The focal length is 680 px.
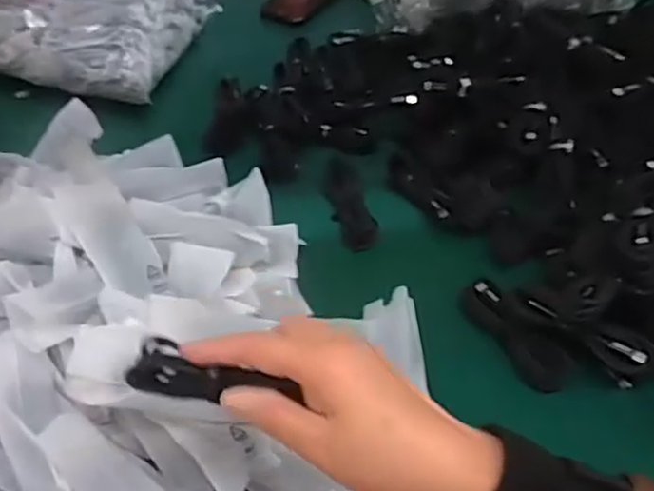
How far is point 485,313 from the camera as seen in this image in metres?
0.600

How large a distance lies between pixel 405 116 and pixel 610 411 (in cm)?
36.1

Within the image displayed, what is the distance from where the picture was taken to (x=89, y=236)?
54.2 cm

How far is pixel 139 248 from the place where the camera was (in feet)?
1.801

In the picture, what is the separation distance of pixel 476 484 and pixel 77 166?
458 millimetres

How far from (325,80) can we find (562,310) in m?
0.426

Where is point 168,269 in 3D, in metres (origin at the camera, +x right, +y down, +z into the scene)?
(-0.132, 0.021, 0.548)

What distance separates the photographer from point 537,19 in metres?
0.780

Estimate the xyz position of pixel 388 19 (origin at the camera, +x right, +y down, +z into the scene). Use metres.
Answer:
(0.072, -0.285, 0.898)

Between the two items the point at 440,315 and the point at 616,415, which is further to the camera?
the point at 440,315

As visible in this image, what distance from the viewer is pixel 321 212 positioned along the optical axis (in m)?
0.713

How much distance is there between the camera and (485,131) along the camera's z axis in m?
0.719

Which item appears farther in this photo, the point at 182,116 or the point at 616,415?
the point at 182,116

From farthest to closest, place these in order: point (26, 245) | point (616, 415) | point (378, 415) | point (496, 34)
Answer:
point (496, 34) > point (616, 415) > point (26, 245) > point (378, 415)

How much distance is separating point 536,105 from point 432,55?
0.165 meters

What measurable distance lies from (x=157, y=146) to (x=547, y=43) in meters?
0.426

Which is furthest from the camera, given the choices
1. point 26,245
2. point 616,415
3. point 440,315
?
point 440,315

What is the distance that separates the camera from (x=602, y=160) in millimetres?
668

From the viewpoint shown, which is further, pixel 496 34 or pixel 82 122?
pixel 496 34

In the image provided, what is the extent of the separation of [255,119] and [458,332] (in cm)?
32.6

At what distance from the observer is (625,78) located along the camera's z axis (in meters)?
0.715

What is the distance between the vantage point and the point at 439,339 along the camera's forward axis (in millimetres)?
690

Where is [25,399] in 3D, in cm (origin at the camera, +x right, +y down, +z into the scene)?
(-21.9, 11.2, 46.3)
